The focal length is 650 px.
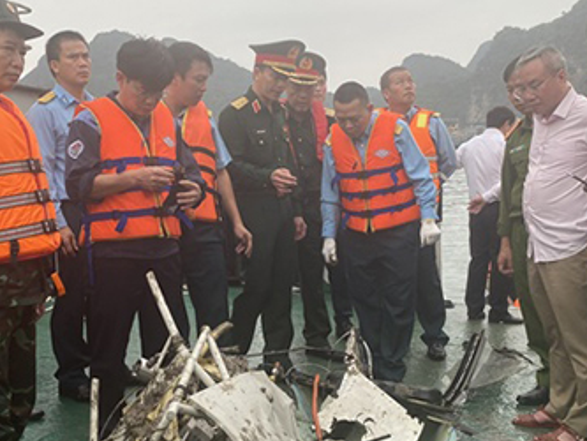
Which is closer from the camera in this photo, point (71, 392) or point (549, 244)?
point (549, 244)

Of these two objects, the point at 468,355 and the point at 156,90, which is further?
the point at 468,355

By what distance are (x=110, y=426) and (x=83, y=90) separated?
2201mm

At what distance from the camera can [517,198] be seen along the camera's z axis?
3.95 metres

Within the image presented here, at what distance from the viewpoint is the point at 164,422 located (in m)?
1.94

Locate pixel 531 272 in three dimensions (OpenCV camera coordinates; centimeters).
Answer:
(126, 28, 355)

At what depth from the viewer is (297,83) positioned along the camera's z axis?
14.1 ft

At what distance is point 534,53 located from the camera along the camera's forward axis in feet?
10.9

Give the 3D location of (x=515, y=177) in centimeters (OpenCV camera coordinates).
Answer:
(135, -26, 407)

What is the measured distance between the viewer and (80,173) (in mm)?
2860

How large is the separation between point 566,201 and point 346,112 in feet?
4.26

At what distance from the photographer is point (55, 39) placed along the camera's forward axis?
4.08m

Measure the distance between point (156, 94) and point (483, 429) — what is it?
246cm

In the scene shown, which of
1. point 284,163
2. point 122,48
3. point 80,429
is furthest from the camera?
point 284,163

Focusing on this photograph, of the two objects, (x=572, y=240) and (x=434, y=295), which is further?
(x=434, y=295)

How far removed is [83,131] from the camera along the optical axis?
289 cm

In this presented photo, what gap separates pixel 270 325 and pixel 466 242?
10.5 metres

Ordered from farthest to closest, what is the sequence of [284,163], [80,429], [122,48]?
1. [284,163]
2. [80,429]
3. [122,48]

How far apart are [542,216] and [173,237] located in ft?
6.00

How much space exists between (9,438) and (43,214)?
0.86m

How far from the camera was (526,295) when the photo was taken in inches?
159

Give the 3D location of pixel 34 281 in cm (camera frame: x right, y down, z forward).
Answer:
(-97, 23, 239)

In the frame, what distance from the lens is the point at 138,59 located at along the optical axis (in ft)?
9.27
